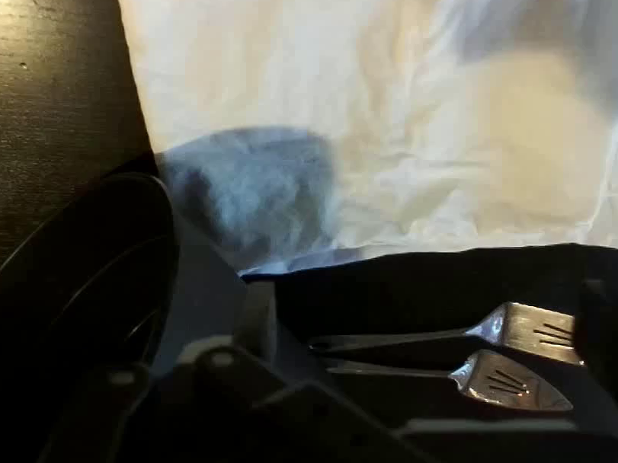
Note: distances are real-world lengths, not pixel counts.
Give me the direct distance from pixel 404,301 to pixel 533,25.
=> around 24.4 centimeters
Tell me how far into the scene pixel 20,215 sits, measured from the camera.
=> around 42.0 centimeters
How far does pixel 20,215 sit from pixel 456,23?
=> around 33.9 centimeters
